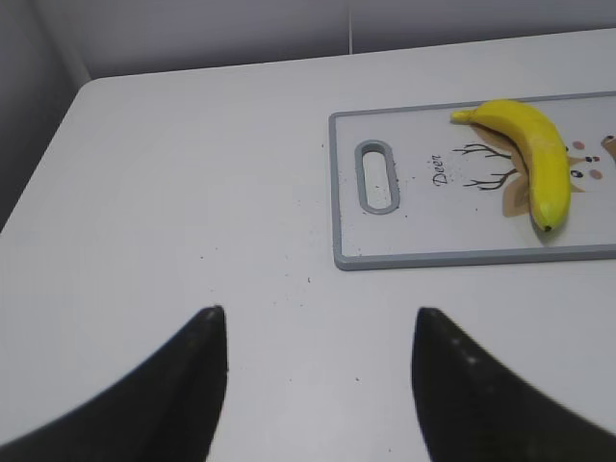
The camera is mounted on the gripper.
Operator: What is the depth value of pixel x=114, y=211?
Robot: 504 mm
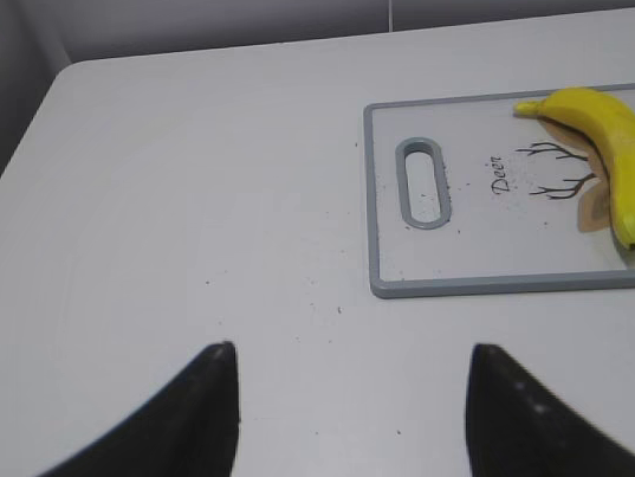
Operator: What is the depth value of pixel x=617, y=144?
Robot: 447 mm
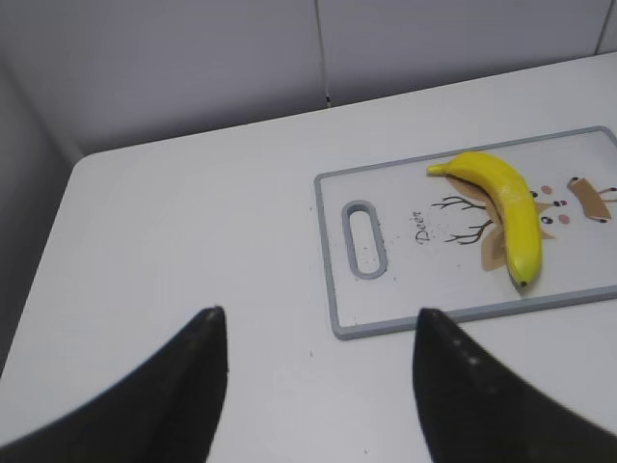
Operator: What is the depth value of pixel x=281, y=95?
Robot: 719 mm
